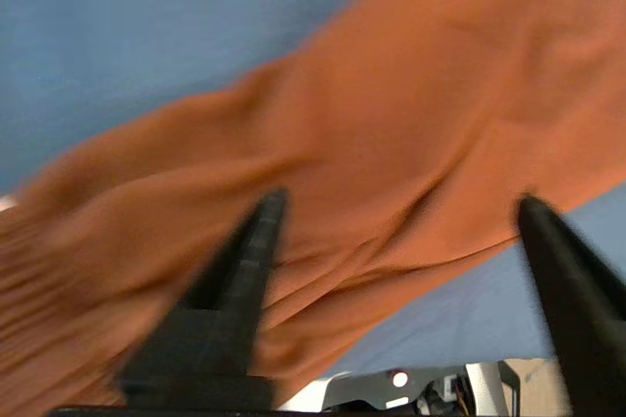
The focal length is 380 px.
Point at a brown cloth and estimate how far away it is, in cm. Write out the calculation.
Pixel: (449, 105)
Endpoints: (253, 73), (381, 321)
Apparent span = sqrt((381 - 253)**2 + (321 - 73)**2) = 279 px
True span ~ 16.6 cm
Depth = focal length * true span / apparent span = 380 * 16.6 / 279 = 22.6 cm
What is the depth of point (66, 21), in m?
0.179
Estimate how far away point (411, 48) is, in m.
0.230
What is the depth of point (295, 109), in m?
0.212
